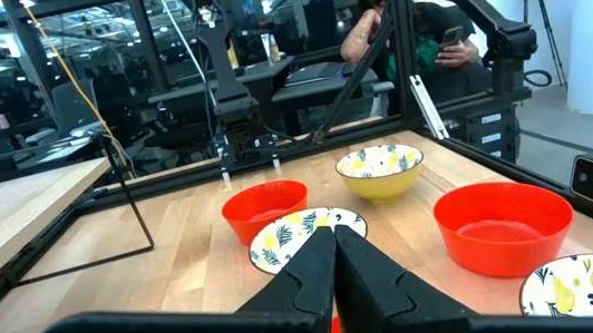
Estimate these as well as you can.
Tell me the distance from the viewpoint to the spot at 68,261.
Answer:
Around 21.6 in.
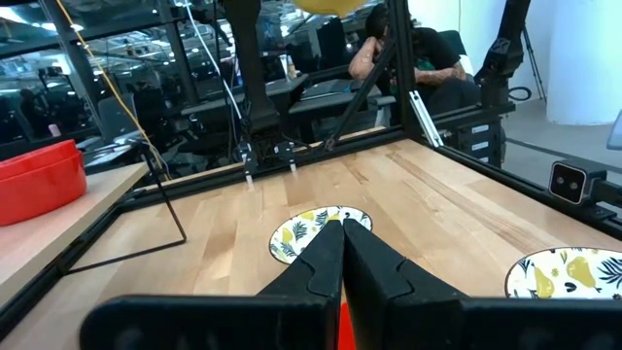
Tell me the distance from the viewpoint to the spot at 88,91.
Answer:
Around 123.4 in.
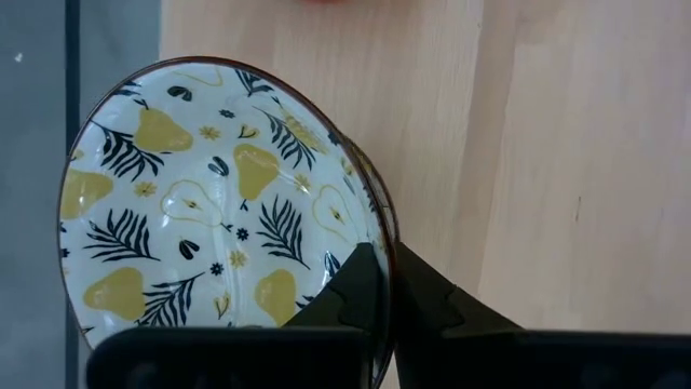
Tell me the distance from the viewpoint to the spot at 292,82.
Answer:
Around 14.1 in.
